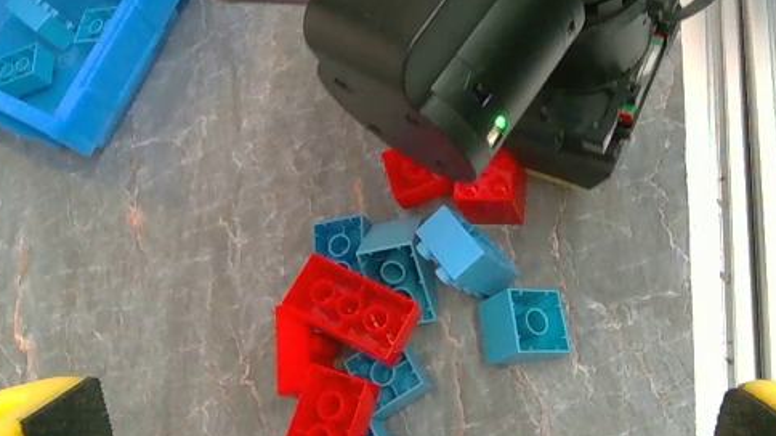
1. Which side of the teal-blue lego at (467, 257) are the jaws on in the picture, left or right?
left
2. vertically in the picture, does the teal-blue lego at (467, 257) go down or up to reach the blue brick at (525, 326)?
down
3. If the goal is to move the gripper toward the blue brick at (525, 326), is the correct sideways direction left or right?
right
